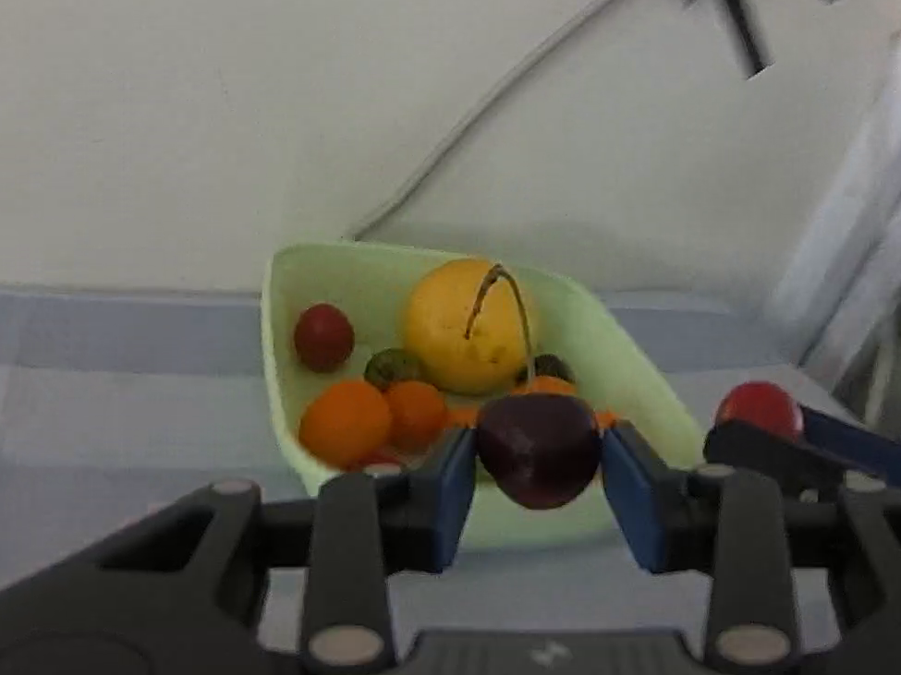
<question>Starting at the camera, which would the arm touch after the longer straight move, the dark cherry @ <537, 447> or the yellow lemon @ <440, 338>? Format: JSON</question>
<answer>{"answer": "the yellow lemon"}</answer>
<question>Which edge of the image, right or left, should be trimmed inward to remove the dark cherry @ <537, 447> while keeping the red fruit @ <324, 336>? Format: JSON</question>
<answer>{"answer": "right"}</answer>
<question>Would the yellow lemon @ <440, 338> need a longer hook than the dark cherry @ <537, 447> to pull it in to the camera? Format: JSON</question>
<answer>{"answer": "yes"}</answer>
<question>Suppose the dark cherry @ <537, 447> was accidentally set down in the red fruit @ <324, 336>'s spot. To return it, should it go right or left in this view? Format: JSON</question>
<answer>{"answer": "right"}</answer>
